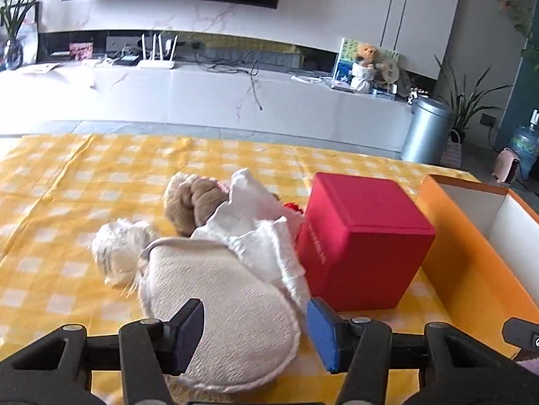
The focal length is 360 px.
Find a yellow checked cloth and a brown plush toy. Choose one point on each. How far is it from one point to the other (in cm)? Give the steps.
Yellow checked cloth: at (7, 272), depth ≈ 35.0 cm
Brown plush toy: at (194, 201), depth ≈ 36.1 cm
Difference across the image ≈ 25.1 cm
Depth difference = 36.1 - 35.0 = 1.1 cm
Distance = √(difference across the image² + depth difference²) = √(25.1² + 1.1²) = 25.1 cm
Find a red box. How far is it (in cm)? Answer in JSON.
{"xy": [363, 244], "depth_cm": 33.5}
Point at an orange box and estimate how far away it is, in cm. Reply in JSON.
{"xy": [494, 263], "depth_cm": 33.6}
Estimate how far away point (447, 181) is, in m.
0.50
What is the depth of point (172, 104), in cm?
177.0
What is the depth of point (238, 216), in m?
0.35
